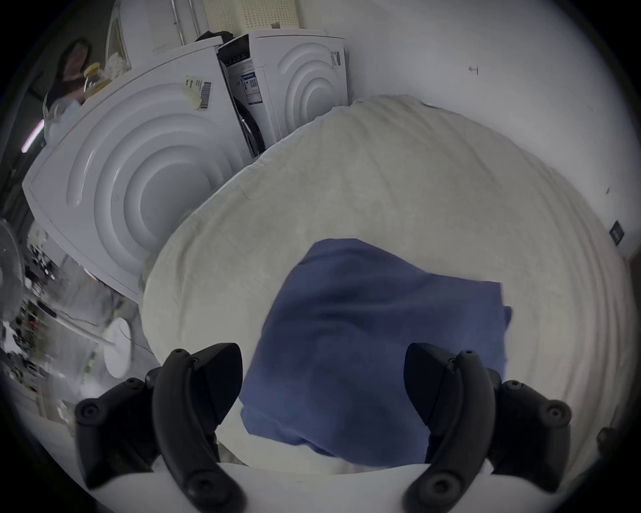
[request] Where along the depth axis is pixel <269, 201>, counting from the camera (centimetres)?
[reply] around 27.3cm
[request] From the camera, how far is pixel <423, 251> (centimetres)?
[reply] around 20.3cm
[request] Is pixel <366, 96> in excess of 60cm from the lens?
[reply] yes
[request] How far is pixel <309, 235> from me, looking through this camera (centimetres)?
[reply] around 23.2cm
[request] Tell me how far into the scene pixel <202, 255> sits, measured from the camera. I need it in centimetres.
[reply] around 23.3cm
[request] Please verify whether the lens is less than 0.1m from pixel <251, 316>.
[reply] no
